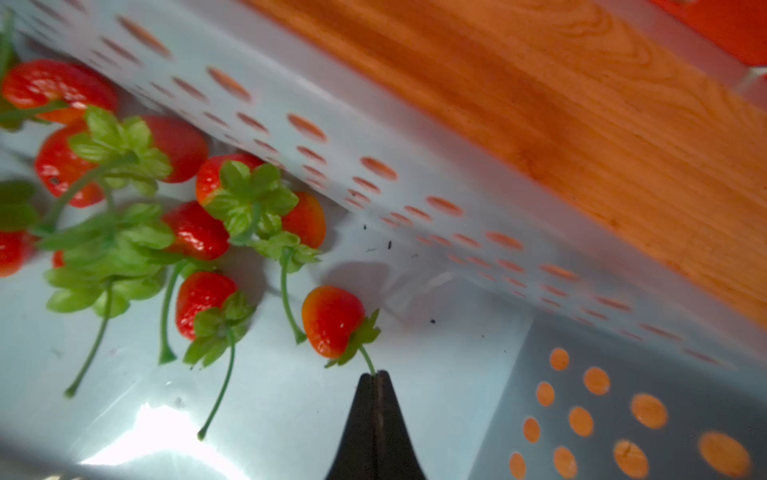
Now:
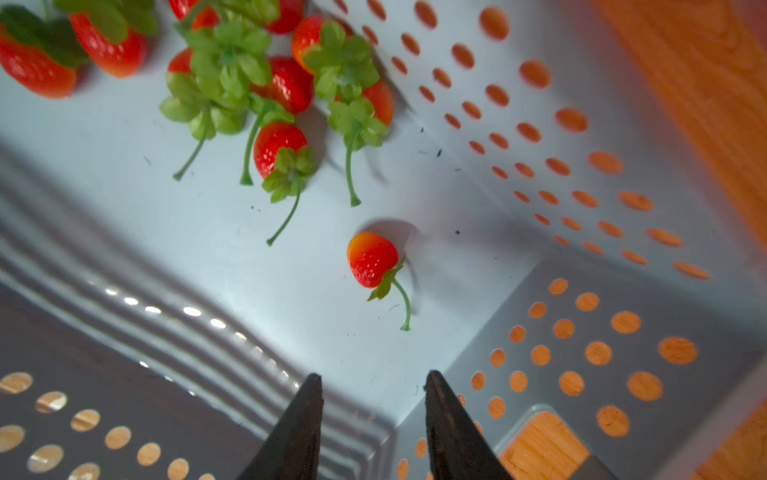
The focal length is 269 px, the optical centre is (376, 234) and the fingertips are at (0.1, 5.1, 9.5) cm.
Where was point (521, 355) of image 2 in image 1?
[543, 460]
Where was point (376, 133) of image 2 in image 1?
[310, 254]
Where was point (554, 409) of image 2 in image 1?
out of view
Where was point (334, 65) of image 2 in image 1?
[242, 205]
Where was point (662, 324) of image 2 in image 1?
[690, 412]
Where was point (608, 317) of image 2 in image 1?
[626, 403]
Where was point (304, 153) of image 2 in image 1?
[231, 302]
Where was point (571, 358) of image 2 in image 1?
[600, 464]
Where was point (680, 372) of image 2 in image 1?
out of view
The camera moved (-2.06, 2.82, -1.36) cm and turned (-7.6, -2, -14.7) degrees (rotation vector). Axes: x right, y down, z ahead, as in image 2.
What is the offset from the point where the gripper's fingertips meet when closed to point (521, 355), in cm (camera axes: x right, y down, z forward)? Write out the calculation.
Match in image 1: (543, 460)
Lens distortion: small
With the camera's turn undone = (543, 460) rotated by (7.6, 2, 14.7) degrees = (484, 440)
Disparity in y = 440 − 355 = 85 px
Pixels from centre = 440 − 234 = 206 px
Depth = (focal length × move down − pixels from centre × move ahead) / disparity = (269 × 2.82 − 206 × (-1.36)) / 85 = (758.58 − (-280.16)) / 85 = 1038.74 / 85 = 12.2 cm
Right of the camera ≈ 6.6 cm
Down from the camera ≈ 5.1 cm
Offset = (right, down, depth) − fingertips = (6.6, 5.1, 12.2) − (0.1, 5.1, 9.5) = (6.5, 0.0, 2.7) cm
Would the fingertips close on that exact spot? no
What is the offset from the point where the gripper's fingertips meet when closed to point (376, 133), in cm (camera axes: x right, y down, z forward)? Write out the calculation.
Match in image 1: (310, 254)
Lens distortion: small, but non-square pixels can throw off triangulation
Depth by eye ≈ 12.0 cm
Right of the camera ≈ 0.0 cm
Down from the camera ≈ -4.2 cm
Offset = (right, down, depth) − fingertips = (0.0, -4.2, 12.0) − (0.1, 5.1, 9.5) = (-0.1, -9.3, 2.5) cm
Would the fingertips close on that exact spot? no
